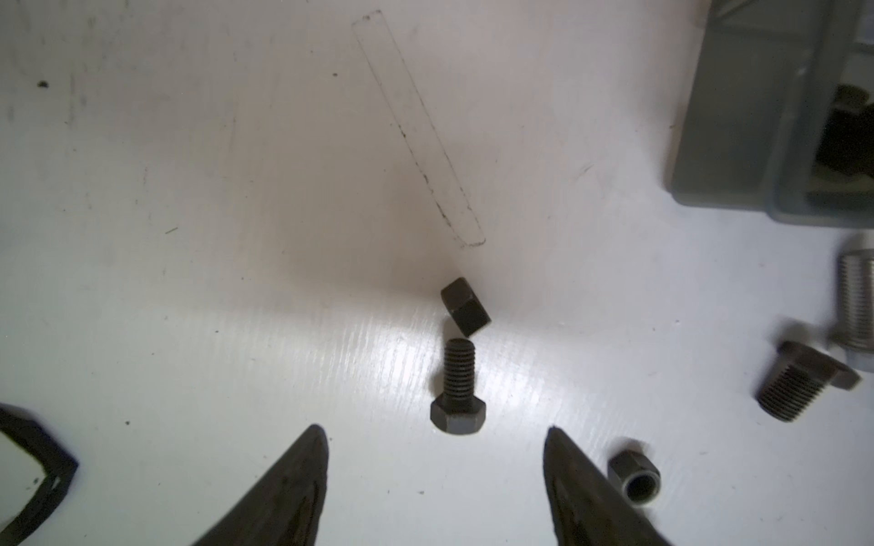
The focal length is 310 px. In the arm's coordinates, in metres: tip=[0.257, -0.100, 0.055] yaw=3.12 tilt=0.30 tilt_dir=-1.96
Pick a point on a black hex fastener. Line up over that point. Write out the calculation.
Black hex fastener: pixel (462, 304)
Spot straight below the gripper: (424, 369)
Offset right in the picture ≈ 0.013 m
Offset up in the picture ≈ 0.035 m
Picture right, in the arm's axes = (cos(yaw), sin(yaw)) = (cos(3.12), sin(3.12)) = (-1.000, 0.022)
Picture up, in the arm's axes = (-sin(yaw), cos(yaw)) = (-0.022, -1.000)
Move = offset right · picture right + offset up · picture up = 0.013 · (-1.000, 0.022) + 0.035 · (-0.022, -1.000) = (-0.014, -0.035) m
Target = tip + move = (0.257, -0.100) + (-0.014, -0.035) = (0.243, -0.135) m
Distance to move = √((-0.014)² + (-0.035)²) = 0.038 m
Lined up already (within 0.02 m)? 0.038 ≥ 0.02, so no
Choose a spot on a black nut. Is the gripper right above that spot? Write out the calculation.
Black nut: pixel (632, 472)
Spot straight below the gripper: (424, 369)
Offset right in the picture ≈ 0.098 m
Offset up in the picture ≈ -0.049 m
Picture right, in the arm's axes = (cos(yaw), sin(yaw)) = (cos(3.12), sin(3.12)) = (-1.000, 0.022)
Picture up, in the arm's axes = (-sin(yaw), cos(yaw)) = (-0.022, -1.000)
Move = offset right · picture right + offset up · picture up = 0.098 · (-1.000, 0.022) + (-0.049) · (-0.022, -1.000) = (-0.097, 0.051) m
Target = tip + move = (0.257, -0.100) + (-0.097, 0.051) = (0.160, -0.049) m
Distance to move = √((-0.097)² + 0.051²) = 0.110 m
Lined up (within 0.02 m)? 0.110 ≥ 0.02, so no
